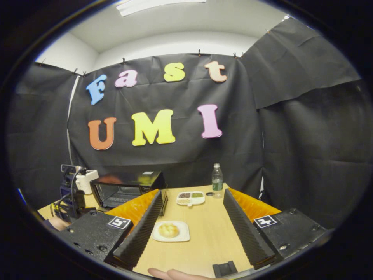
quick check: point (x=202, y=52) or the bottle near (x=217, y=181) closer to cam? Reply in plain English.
Of point (x=202, y=52) and the bottle near (x=217, y=181), the one in front from the camera's view is the bottle near (x=217, y=181).
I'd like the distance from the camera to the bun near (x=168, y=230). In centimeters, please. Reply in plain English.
The bun near (x=168, y=230) is at a depth of 32.0 cm.
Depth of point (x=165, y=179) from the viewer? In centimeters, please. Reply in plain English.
Relative to the camera, point (x=165, y=179) sits at a depth of 93.7 cm.
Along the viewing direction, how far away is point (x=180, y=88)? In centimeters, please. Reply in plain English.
The estimated depth of point (x=180, y=88) from the camera is 102.3 cm.
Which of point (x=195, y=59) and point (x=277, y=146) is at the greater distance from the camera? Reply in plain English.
As for point (x=195, y=59) and point (x=277, y=146), the farther away is point (x=195, y=59).
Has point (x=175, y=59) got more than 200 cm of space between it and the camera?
no
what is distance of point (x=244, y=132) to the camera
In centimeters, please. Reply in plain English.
From the lens, point (x=244, y=132) is about 95.7 cm away.
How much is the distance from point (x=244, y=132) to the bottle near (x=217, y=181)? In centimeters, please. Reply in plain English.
Between point (x=244, y=132) and the bottle near (x=217, y=181), the distance is 57.6 cm.
